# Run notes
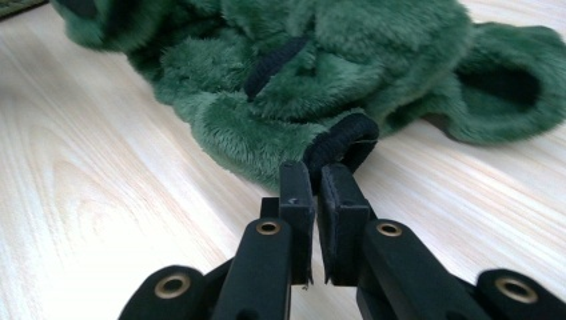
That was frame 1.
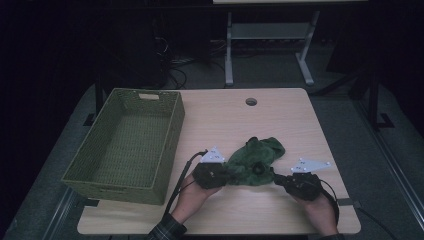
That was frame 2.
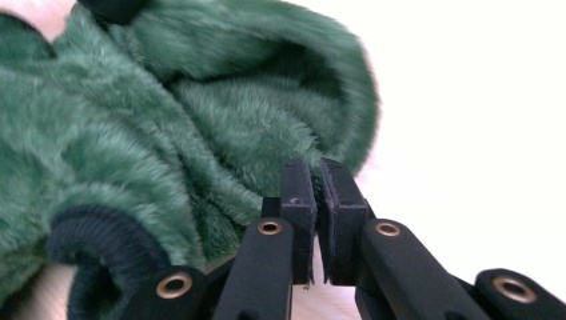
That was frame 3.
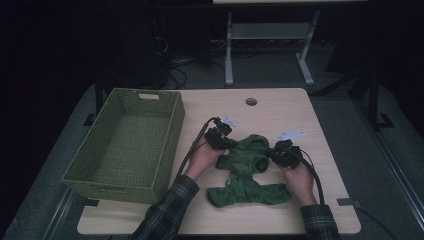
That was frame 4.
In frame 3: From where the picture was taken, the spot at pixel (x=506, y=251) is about 12.0 centimeters away.
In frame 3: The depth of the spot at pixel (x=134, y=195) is 7.8 centimeters.
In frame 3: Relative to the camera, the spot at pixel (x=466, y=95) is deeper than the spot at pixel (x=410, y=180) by 2.3 centimeters.
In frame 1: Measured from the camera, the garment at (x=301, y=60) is 13.8 centimeters away.
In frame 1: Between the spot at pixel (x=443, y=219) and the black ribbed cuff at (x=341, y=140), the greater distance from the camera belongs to the spot at pixel (x=443, y=219).
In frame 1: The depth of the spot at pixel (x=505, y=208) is 13.6 centimeters.
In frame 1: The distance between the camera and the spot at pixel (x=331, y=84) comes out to 12.3 centimeters.
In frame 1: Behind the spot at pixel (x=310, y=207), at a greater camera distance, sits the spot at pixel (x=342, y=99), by 5.5 centimeters.
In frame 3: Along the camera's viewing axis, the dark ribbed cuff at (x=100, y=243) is 7.3 centimeters out.
